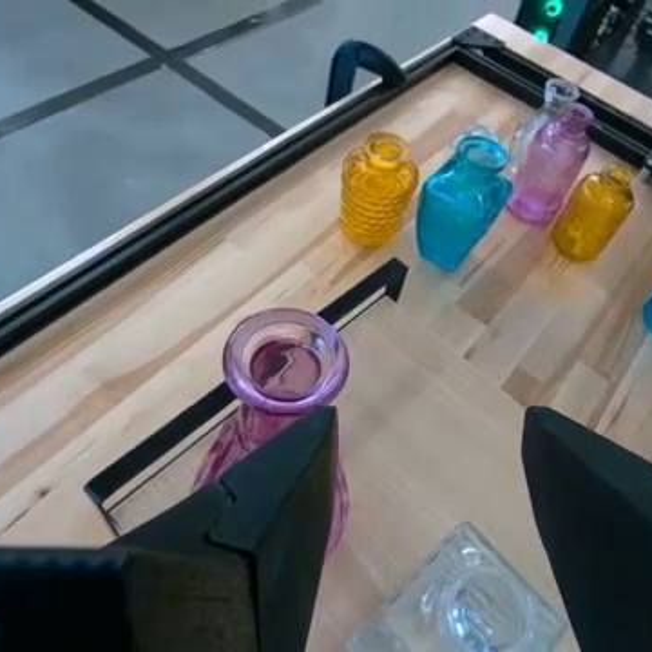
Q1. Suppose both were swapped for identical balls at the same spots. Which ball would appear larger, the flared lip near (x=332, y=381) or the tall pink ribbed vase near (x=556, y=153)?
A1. the flared lip

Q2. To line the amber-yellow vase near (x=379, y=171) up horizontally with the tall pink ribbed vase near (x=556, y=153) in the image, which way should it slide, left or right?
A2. right

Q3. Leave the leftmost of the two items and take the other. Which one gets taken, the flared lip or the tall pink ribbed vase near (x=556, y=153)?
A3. the tall pink ribbed vase

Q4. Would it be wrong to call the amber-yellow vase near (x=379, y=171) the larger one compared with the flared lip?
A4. no

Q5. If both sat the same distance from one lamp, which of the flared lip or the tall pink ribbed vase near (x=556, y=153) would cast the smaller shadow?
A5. the flared lip

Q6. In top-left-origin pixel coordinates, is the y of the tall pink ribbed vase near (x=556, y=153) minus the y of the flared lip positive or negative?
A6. negative

